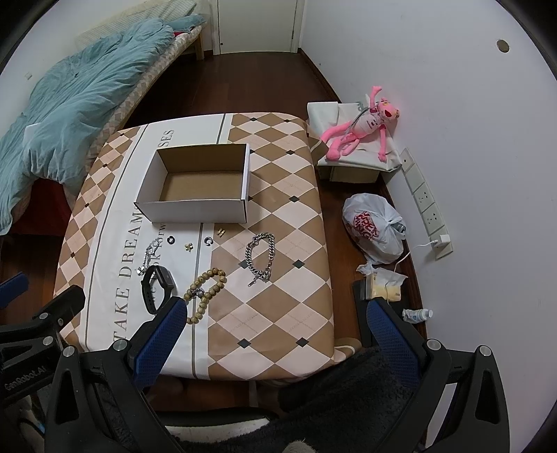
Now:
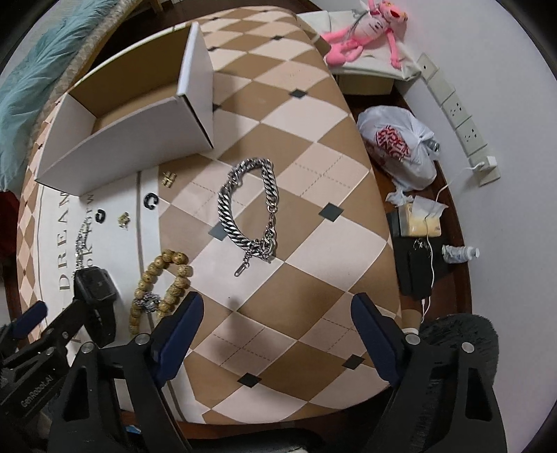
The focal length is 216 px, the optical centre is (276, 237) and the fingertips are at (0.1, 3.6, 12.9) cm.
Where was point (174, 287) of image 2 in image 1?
[216, 286]
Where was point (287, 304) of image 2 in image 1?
[271, 303]
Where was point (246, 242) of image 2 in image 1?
[256, 271]
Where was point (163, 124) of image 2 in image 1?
[228, 207]
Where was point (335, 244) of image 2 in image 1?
[298, 279]
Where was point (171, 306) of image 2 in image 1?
[211, 295]
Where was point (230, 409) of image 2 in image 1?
[227, 363]
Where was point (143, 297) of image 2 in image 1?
[196, 288]
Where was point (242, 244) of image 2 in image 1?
[254, 271]
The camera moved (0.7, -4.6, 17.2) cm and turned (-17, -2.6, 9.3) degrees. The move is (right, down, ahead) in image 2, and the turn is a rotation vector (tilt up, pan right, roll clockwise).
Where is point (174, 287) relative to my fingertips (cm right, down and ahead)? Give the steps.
Same point in image 1: (216, 286)
Lens distortion: large, but it mostly cancels out here
Without the rotation = (216, 286) rotated by (17, 2.6, -9.3) degrees = (231, 229)
Parallax in y = 229 - 287 = -58 px
Pixels from centre = 229 - 237 = -8 px
Depth = (focal length * move down - pixels from centre * move ahead) / parallax = (216 * (-4.6) - (-8) * 17.2) / (-58) = (-993.6 - (-137.6)) / (-58) = -856 / (-58) = 14.8 cm
Right of the camera ≈ -7.8 cm
Down from the camera ≈ 3.8 cm
Offset = (right, down, depth) - fingertips = (-7.8, 3.8, 14.8) - (0.1, 3.6, 12.9) = (-7.9, 0.2, 1.9) cm
Is that point where the fingertips would close? no
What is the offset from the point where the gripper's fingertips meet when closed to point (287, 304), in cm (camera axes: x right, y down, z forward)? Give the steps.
Same point in image 1: (271, 303)
Lens distortion: small
Without the rotation = (271, 303) rotated by (17, 2.6, -9.3) degrees = (286, 236)
Parallax in y = 236 - 304 = -68 px
Pixels from centre = 236 - 237 = -1 px
Depth = (focal length * move down - pixels from centre * move ahead) / parallax = (216 * (-4.6) - (-1) * 17.2) / (-68) = (-993.6 - (-17.2)) / (-68) = -976.4 / (-68) = 14.4 cm
Right of the camera = (x - centre x) * depth / focal length = (287 - 276) * 14.4 / 216 = 0.7 cm
Down from the camera = (y - centre y) * depth / focal length = (304 - 237) * 14.4 / 216 = 4.5 cm
Offset = (right, down, depth) - fingertips = (0.7, 4.5, 14.4) - (0.1, 3.6, 12.9) = (0.6, 0.9, 1.5) cm
Is that point where the fingertips would close? maybe
